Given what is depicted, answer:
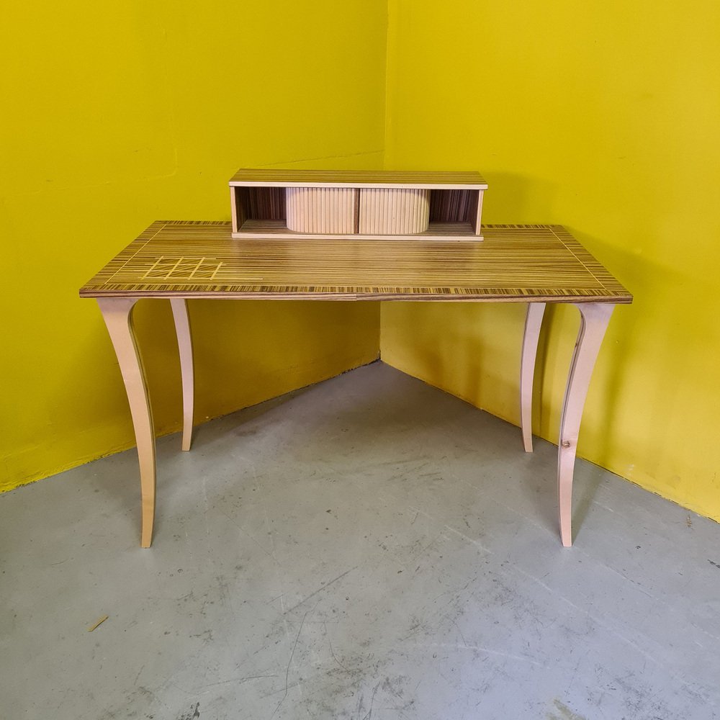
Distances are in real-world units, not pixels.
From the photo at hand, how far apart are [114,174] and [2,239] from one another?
339 millimetres

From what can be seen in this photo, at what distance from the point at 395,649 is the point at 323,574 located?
0.89 ft

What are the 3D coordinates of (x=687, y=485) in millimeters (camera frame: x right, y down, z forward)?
(915, 351, 1765)

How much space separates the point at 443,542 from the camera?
163cm

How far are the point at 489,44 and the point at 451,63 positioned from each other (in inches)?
6.1

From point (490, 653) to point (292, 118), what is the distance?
164 cm

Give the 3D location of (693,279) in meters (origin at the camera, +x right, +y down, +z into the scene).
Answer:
(0.85, -0.21, 1.62)

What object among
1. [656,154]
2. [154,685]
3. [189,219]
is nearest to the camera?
[154,685]

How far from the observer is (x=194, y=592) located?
1478 millimetres

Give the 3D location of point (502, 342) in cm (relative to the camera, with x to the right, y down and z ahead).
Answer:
(48, -6, 214)

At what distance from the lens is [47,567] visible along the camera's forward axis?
1.56 metres

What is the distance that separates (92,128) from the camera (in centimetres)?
170

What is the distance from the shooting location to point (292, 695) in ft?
4.06

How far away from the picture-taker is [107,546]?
162cm

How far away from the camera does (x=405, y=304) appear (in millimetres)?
2492

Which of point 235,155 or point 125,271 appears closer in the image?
point 125,271

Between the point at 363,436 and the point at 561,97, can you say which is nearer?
the point at 561,97

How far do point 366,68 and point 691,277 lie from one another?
126 cm

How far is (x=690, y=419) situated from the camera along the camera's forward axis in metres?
1.72

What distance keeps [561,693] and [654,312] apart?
100 cm

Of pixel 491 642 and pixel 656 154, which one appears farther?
pixel 656 154

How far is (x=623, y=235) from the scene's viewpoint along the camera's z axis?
1730 millimetres

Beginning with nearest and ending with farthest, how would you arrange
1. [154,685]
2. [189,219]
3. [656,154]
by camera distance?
1. [154,685]
2. [656,154]
3. [189,219]
